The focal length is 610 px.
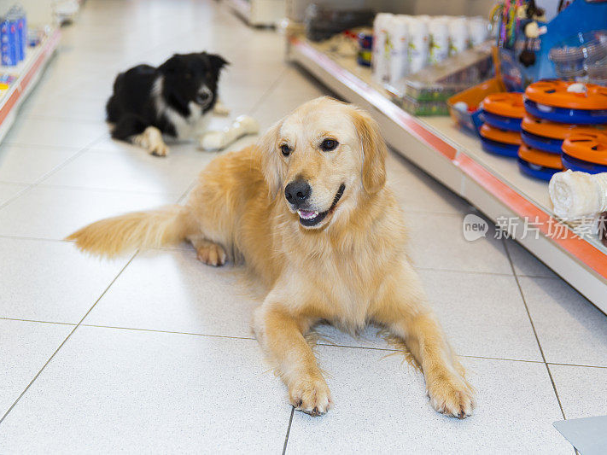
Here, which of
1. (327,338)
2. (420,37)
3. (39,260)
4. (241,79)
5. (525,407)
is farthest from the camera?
(241,79)

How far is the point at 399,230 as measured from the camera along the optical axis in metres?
2.13

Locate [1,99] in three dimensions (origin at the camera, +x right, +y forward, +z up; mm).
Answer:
(-1797, 3670, 762)

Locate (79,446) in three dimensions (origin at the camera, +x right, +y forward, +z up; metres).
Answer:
(-0.58, 1.60, -0.57)

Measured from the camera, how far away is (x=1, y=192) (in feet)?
10.7

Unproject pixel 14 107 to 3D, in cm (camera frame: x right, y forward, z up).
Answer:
(-192, 410, 80)

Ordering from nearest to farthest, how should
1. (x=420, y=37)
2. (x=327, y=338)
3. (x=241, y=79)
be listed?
(x=327, y=338), (x=420, y=37), (x=241, y=79)

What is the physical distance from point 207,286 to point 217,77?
2.27 meters

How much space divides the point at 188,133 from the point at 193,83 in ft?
1.26

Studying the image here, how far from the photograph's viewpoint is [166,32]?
888cm

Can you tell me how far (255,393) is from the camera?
186 cm

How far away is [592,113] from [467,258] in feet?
2.67

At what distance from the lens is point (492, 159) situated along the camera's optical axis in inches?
119

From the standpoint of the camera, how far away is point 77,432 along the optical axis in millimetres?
1648

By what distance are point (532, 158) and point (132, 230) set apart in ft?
5.96

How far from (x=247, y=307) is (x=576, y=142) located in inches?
57.3

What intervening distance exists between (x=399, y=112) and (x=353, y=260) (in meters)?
2.14

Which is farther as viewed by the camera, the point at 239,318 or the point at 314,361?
the point at 239,318

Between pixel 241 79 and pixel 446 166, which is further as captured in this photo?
pixel 241 79

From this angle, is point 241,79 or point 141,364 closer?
point 141,364

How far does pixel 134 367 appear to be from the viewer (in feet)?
6.36

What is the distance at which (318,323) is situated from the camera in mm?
2277

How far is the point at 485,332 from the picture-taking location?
2221mm
